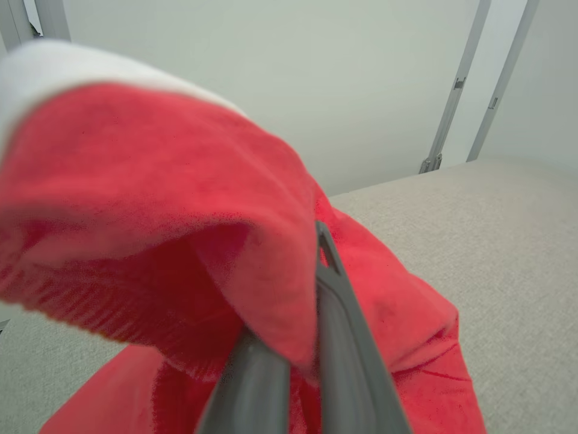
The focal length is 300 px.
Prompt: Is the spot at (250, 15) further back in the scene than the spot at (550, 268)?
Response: yep

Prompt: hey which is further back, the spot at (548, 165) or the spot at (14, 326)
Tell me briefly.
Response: The spot at (548, 165) is the farther one.

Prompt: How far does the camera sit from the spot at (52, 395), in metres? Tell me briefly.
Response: It's roughly 0.216 metres from the lens.

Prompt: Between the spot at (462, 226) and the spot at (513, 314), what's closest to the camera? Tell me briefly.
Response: The spot at (513, 314), by the look of it.

